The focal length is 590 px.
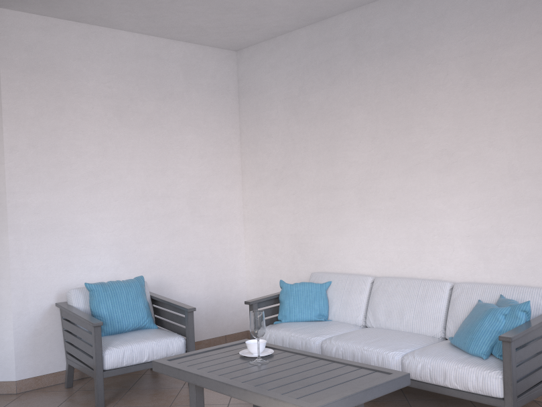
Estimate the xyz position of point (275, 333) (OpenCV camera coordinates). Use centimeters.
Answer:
(3, 98, 447)

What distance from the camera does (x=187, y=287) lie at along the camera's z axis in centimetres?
549

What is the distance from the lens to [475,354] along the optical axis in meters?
3.40

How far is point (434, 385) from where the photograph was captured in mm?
3448

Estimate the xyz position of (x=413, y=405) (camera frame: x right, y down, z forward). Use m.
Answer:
(0.92, 1.31, 3.84)

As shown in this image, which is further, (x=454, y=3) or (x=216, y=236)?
(x=216, y=236)

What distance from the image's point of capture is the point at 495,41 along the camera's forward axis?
399cm

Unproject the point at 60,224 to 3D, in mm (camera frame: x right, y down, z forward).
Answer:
(-1674, 165, 4704)

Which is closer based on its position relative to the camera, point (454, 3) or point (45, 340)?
point (454, 3)

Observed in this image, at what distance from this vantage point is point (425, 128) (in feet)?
14.4

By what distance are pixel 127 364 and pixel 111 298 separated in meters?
0.58

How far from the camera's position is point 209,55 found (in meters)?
5.76

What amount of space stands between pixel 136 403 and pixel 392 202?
2407mm

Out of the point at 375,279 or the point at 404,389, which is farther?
the point at 375,279

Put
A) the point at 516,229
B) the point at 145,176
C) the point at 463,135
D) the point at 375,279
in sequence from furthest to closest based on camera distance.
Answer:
the point at 145,176 > the point at 375,279 > the point at 463,135 > the point at 516,229

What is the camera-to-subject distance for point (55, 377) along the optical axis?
4628mm

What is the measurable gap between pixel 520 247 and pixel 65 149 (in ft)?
11.4

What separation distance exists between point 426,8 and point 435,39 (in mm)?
250

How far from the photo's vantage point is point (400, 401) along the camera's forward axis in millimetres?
3927

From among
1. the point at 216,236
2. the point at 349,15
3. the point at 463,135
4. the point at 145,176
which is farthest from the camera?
the point at 216,236

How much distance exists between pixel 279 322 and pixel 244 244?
142cm

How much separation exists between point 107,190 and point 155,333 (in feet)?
4.31

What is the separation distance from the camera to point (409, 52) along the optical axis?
449cm
